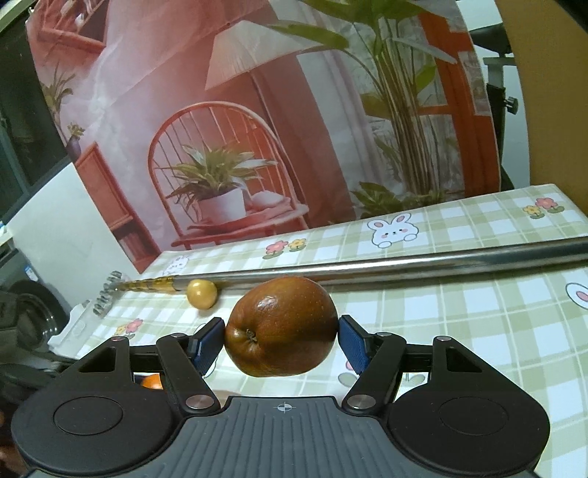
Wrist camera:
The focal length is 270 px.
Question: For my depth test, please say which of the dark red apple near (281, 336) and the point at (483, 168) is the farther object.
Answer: The point at (483, 168), by depth.

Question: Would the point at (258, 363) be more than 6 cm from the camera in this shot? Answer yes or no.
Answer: Yes

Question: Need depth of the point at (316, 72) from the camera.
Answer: 48.0 cm, roughly.

